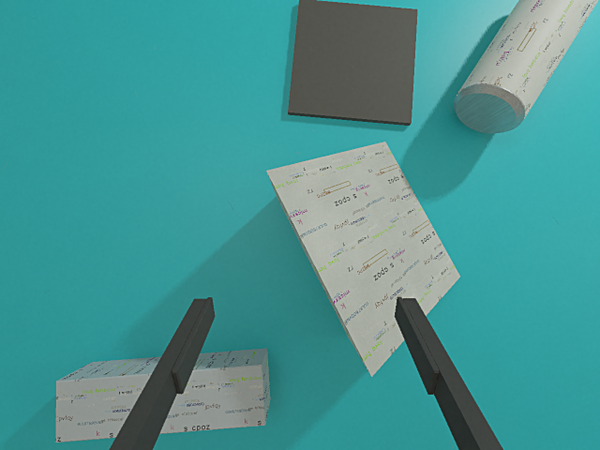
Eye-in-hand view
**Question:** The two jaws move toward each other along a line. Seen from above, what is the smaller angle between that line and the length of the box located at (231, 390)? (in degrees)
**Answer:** 4

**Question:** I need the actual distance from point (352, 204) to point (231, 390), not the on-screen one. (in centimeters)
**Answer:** 15.5

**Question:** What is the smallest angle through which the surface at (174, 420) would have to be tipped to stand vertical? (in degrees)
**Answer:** 90

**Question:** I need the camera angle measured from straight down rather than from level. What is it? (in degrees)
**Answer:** 6

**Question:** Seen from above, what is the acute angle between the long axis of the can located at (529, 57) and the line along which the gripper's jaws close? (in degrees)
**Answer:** 56

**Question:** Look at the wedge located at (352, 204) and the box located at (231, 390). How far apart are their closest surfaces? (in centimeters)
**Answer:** 6.4

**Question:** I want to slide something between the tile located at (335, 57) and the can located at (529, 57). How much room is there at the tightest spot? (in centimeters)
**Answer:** 3.3

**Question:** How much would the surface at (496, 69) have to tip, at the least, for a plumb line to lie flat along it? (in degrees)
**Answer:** 53

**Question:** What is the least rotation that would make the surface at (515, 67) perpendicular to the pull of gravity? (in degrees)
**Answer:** 15

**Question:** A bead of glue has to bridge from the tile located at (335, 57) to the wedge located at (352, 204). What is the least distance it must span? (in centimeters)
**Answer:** 1.7

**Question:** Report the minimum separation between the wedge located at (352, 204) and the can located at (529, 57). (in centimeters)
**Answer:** 6.2

